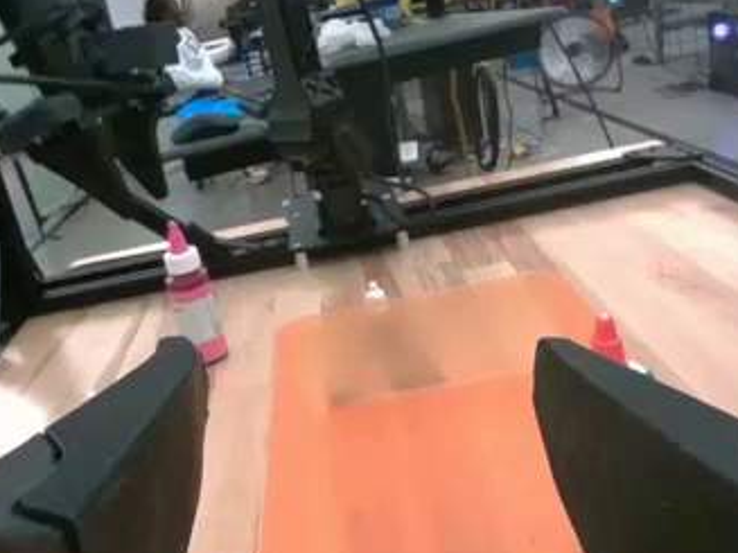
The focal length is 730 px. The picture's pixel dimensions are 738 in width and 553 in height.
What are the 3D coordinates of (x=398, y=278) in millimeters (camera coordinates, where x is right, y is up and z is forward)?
(25, -1, 680)

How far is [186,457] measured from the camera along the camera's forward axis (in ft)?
0.299

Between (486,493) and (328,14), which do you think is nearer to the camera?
(486,493)

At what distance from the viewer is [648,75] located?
4943mm

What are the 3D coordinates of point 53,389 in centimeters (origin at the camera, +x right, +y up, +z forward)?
(-26.4, -9.4, 59.3)

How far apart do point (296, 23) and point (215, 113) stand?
630 mm

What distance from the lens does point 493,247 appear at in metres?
0.709

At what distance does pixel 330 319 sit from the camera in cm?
48.0

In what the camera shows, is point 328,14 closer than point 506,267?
No

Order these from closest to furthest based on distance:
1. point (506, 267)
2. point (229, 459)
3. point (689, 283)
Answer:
point (229, 459) → point (689, 283) → point (506, 267)

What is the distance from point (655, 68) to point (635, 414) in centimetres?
537.4

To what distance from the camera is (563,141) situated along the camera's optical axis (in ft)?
12.685

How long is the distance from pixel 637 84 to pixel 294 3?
184.11 inches

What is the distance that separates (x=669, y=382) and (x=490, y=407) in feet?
0.348

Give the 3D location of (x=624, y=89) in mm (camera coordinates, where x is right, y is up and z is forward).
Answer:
(1648, 1225, 4871)

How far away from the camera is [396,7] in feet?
5.468

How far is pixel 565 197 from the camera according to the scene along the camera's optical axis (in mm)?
777

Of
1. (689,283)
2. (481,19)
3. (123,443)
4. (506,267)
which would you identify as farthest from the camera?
(481,19)

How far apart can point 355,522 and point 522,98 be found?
184.75 inches

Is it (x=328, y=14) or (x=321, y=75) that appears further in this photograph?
(x=328, y=14)

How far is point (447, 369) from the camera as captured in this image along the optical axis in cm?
50.7

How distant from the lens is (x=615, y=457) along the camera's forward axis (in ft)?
0.286

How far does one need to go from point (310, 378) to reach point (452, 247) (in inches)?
10.76
